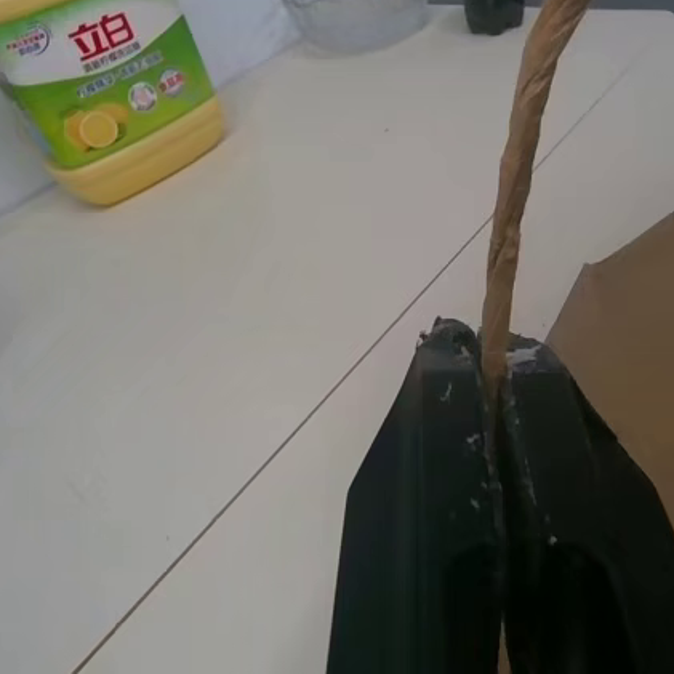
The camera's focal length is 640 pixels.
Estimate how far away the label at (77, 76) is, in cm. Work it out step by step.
Real size ≈ 13.7 cm
Edges: (13, 103), (190, 31)
Apparent size = √((190 - 13)² + (103 - 31)²) = 191 px
Depth = focal length × real size / apparent size = 640 × 13.7 / 191 = 45.9 cm
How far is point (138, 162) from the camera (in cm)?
49.1
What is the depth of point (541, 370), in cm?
7.5
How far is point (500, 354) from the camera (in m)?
0.078
